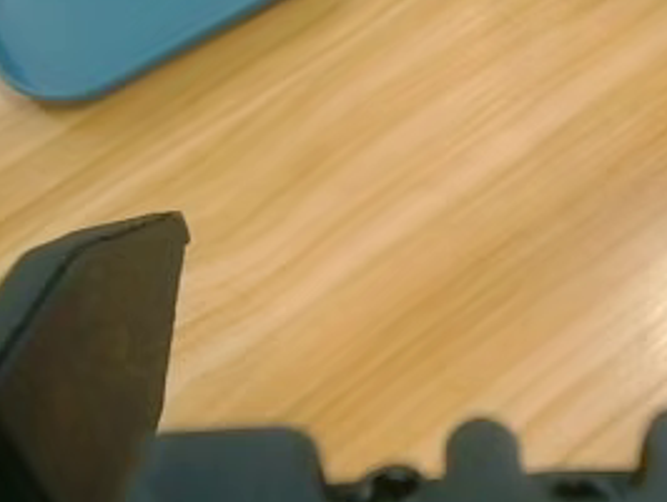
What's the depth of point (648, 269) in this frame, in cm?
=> 30.6
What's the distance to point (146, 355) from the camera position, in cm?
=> 11.0
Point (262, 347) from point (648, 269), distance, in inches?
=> 6.7
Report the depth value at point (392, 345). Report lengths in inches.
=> 12.4
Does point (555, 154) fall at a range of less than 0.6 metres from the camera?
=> yes
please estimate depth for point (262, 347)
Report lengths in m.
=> 0.323
